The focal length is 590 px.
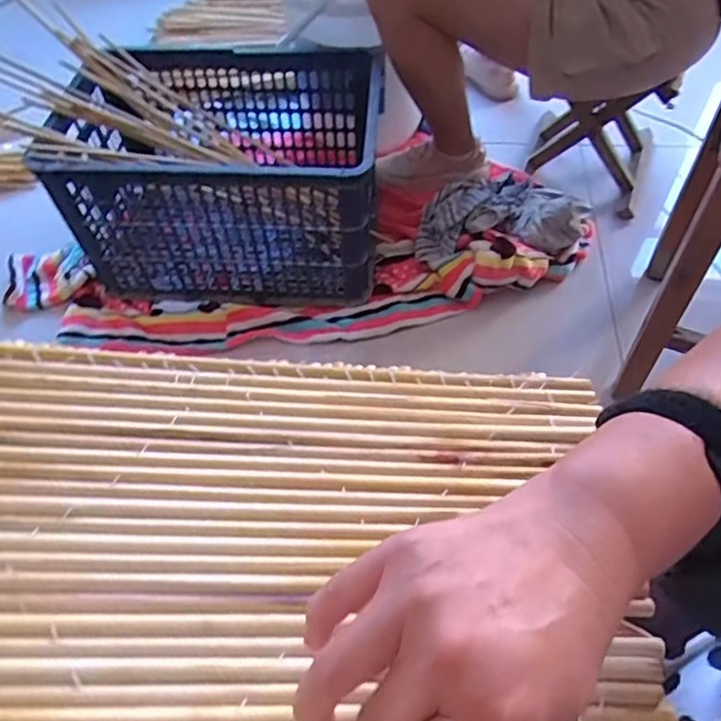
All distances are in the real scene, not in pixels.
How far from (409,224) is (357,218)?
0.842 ft

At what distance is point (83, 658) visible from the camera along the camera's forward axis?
0.272 m

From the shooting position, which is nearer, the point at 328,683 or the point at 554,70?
the point at 328,683

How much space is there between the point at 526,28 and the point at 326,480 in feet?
2.381

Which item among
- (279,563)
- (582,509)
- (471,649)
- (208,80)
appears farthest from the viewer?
(208,80)

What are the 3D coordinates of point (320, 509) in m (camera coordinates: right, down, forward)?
(-0.022, 0.082, 0.325)

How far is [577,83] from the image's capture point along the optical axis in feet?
2.868

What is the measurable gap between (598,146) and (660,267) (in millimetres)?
260

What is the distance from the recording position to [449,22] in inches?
32.77

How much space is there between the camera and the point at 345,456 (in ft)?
1.133

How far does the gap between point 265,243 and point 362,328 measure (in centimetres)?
20.9

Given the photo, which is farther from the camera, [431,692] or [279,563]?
[279,563]

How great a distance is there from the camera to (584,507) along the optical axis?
0.741ft

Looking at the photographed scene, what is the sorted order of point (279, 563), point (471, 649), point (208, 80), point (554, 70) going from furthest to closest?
point (208, 80)
point (554, 70)
point (279, 563)
point (471, 649)

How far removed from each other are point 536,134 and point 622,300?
0.389 m

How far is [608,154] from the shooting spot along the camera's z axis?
1.091 meters

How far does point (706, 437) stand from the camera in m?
0.249

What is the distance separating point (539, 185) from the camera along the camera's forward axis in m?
1.099

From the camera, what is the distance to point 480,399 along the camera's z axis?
38.2 cm

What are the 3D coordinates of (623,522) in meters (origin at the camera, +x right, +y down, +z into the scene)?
(0.098, 0.060, 0.220)

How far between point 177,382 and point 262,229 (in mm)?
583

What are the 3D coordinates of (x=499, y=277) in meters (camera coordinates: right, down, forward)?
(0.228, -0.136, 0.963)

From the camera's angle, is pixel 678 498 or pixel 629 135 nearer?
pixel 678 498
